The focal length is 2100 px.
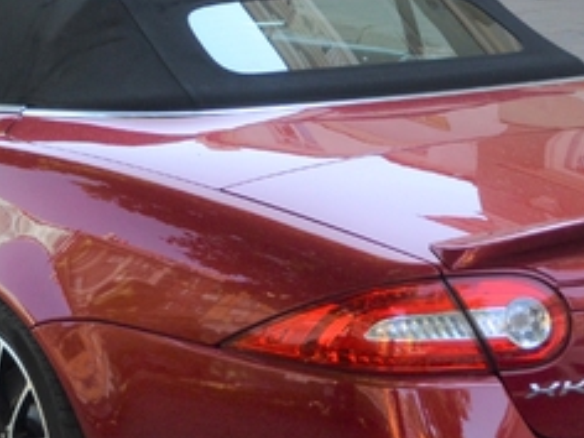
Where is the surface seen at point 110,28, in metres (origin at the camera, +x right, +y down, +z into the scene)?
(-0.40, -0.42, 4.66)

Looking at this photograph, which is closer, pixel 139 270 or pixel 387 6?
pixel 139 270

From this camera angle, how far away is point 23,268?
13.8 ft

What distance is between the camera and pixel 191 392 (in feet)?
12.6

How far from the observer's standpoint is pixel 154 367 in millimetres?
3898

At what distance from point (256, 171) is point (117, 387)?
1.63 ft

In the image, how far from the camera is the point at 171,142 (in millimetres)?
4300

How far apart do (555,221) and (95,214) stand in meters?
0.93

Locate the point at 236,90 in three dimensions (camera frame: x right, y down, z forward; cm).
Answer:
(-12, -28, 455)

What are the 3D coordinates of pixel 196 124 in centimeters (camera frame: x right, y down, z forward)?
(-20, -20, 441)

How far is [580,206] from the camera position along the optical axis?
3.84 m

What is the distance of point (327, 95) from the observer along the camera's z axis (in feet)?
15.2

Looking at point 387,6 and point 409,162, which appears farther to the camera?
point 387,6

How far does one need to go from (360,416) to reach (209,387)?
0.33 m

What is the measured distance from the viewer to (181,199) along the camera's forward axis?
4003mm

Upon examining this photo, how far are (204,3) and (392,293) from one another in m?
1.35

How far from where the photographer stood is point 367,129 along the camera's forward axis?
436cm

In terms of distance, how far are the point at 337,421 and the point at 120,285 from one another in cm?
59

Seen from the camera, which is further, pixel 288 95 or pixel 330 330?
pixel 288 95

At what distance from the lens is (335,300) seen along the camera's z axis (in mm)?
3691

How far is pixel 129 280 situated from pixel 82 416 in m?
0.28
